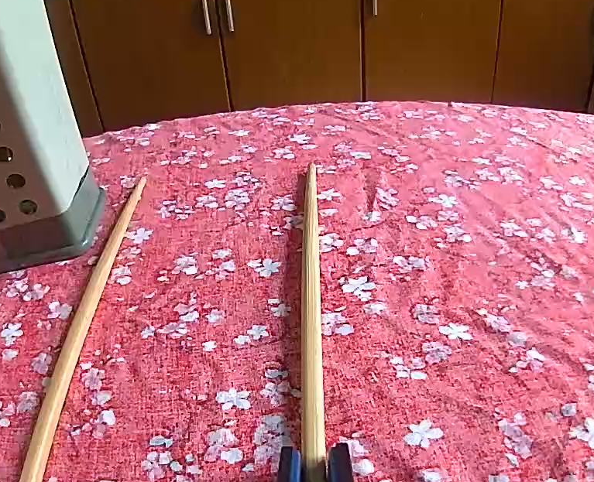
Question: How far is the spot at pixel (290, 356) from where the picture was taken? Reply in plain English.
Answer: Estimated at 153 mm.

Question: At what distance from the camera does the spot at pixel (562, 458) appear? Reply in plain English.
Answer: That's 113 mm.

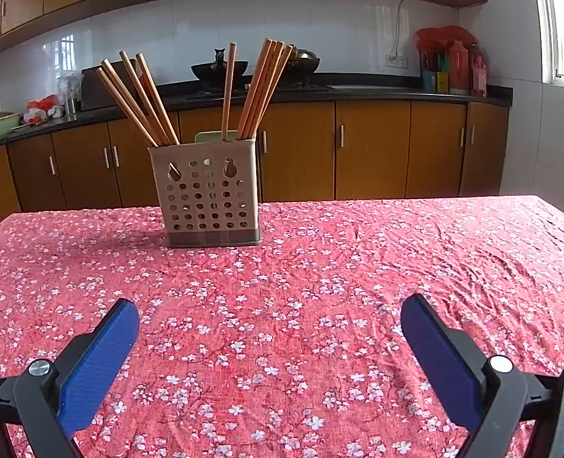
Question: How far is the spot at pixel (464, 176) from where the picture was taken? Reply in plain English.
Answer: Estimated at 1644 mm.

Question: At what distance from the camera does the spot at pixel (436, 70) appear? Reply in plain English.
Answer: That's 1749 mm.

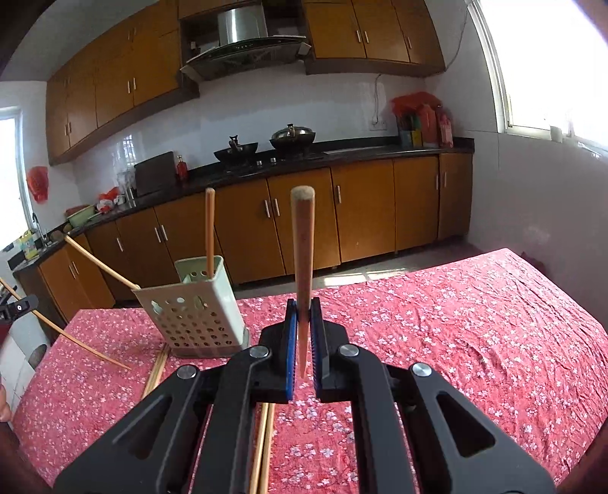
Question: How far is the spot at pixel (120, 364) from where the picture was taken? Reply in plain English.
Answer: Estimated at 285 mm.

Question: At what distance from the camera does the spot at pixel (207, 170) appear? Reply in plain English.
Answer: That's 1718 mm.

